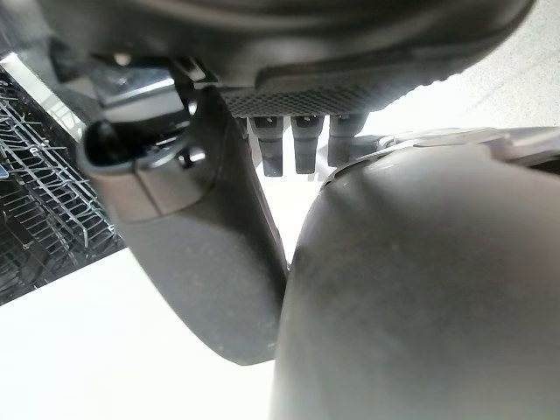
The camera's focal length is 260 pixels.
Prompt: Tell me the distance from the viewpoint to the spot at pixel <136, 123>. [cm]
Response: 4.7

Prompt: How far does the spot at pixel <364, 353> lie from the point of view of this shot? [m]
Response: 0.049

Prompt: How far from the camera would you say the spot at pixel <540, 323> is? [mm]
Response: 42

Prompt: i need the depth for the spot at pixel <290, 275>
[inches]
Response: 3.1

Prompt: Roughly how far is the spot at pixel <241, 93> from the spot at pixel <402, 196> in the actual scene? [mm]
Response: 54

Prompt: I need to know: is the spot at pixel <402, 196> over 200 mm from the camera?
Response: Nope

